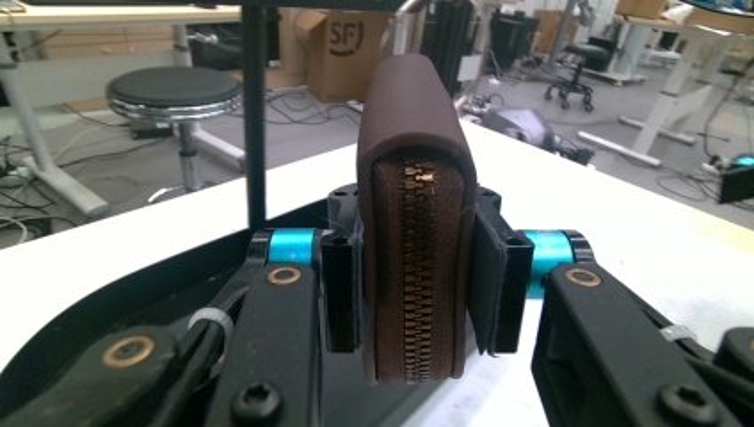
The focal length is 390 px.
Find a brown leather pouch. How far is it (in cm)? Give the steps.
Pixel: (417, 173)
Endpoints: (361, 218), (473, 218)
Size in pixels = 473 - 361 = 112 px
Physical size ≈ 2.5 cm
Depth = focal length × physical size / size in pixels = 390 × 2.5 / 112 = 8.7 cm
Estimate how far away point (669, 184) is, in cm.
207.8
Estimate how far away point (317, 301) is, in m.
0.068
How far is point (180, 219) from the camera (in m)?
0.335
